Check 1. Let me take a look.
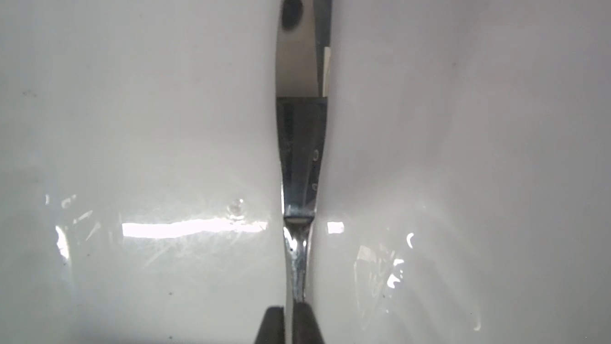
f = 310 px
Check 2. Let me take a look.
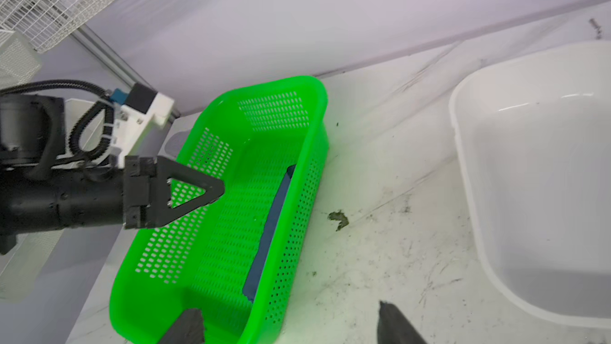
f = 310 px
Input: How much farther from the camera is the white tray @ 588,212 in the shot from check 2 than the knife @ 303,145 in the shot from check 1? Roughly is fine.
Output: 7 inches.
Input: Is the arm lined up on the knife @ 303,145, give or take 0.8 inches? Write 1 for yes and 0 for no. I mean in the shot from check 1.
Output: 0
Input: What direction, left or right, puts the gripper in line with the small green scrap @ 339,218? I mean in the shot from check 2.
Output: Right.
